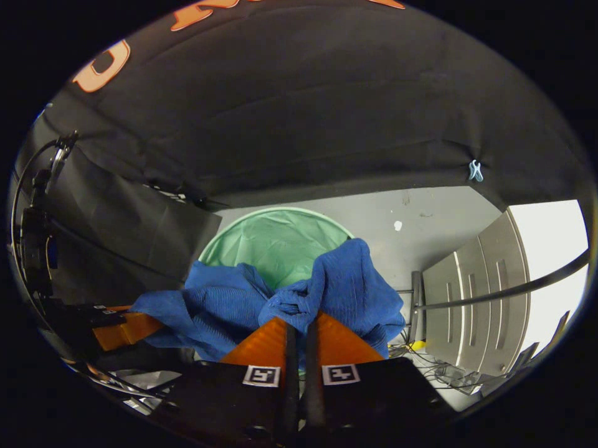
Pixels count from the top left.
- depth at the spot at 236,256: 46 cm.
- camera depth of the spot at 147,152: 59 cm.
- depth reading for the spot at 393,187: 82 cm.
